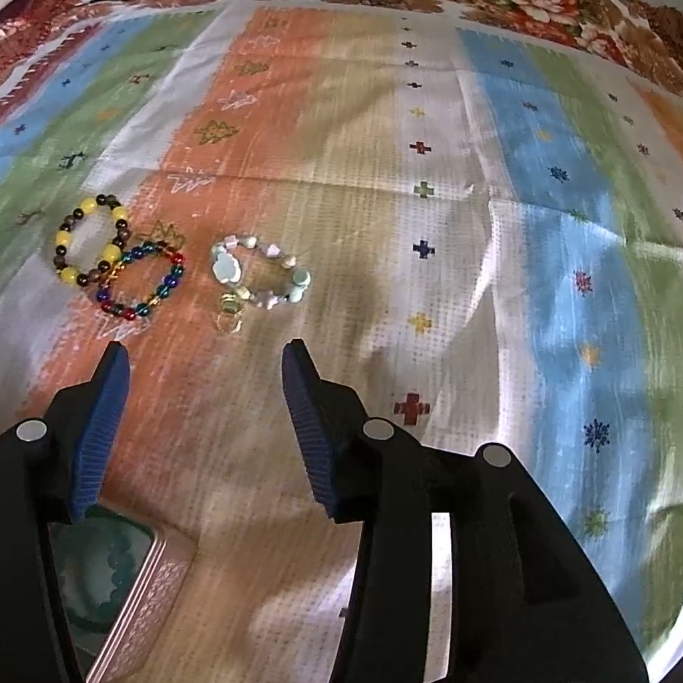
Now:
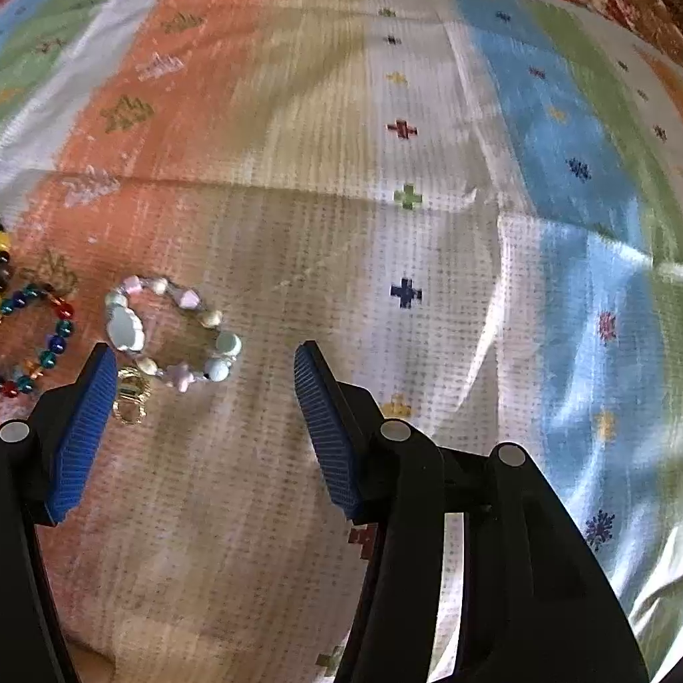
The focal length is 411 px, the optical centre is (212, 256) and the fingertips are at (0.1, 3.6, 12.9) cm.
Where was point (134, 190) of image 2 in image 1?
[227, 182]
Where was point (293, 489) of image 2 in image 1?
[350, 376]
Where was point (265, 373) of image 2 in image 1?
[328, 297]
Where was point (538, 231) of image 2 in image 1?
[521, 212]
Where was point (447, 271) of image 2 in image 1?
[453, 237]
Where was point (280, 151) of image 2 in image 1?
[333, 160]
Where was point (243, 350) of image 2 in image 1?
[312, 282]
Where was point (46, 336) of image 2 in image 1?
[161, 277]
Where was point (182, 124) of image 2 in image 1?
[260, 140]
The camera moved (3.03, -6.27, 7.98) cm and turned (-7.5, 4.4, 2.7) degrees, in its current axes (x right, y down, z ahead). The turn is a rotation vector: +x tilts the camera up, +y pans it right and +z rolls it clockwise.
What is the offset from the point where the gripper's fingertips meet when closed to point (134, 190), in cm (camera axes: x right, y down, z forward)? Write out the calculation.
In image 1: (227, 182)
Lens distortion: small
Corrected for the turn = (227, 182) rotated by (7.5, -4.4, -2.7) degrees = (190, 125)
Parallax in y = 125 - 190 = -65 px
Pixels from centre = 125 - 256 = -131 px
Depth = (focal length * move down - pixels from centre * move ahead) / parallax = (411 * (-6.27) - (-131) * 7.98) / (-65) = (-2576.97 - (-1045.38)) / (-65) = -1531.59 / (-65) = 23.6 cm
Right of the camera = (x - centre x) * depth / focal length = (134 - 212) * 23.6 / 411 = -4.5 cm
Down from the camera = (y - centre y) * depth / focal length = (190 - 256) * 23.6 / 411 = -3.8 cm
Offset = (right, down, depth) - fingertips = (-4.5, -3.8, 23.6) - (0.1, 3.6, 12.9) = (-4.6, -7.4, 10.7) cm
Would the fingertips close on that exact spot? no
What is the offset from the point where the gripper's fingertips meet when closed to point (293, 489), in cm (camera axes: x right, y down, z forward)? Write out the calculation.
In image 1: (350, 376)
Lens distortion: too large to triangulate
Depth ≈ 14.9 cm
Right of the camera ≈ 3.4 cm
Down from the camera ≈ 9.8 cm
Offset = (right, down, depth) - fingertips = (3.4, 9.8, 14.9) - (0.1, 3.6, 12.9) = (3.3, 6.2, 2.0) cm
Would the fingertips close on that exact spot? no
